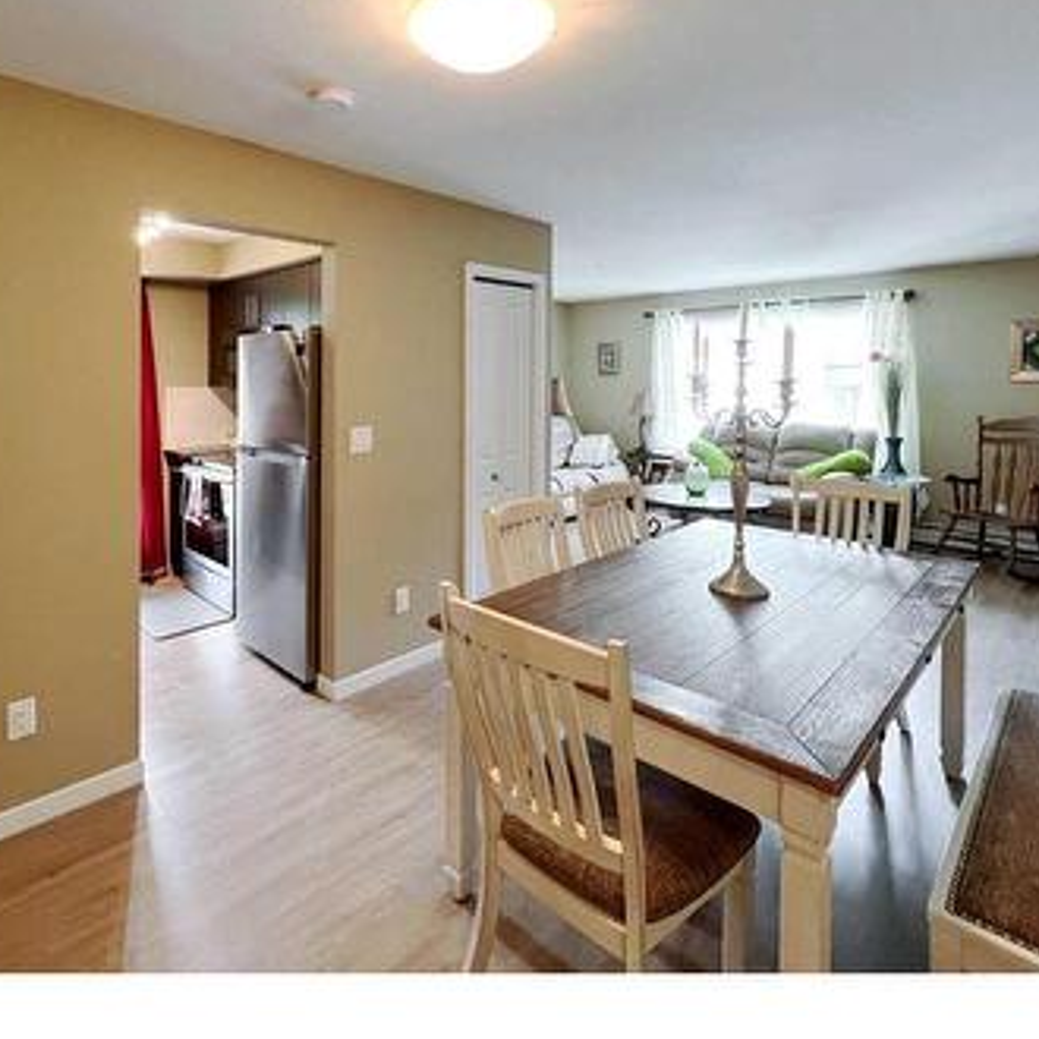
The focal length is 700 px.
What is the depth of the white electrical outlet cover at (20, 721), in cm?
208.4
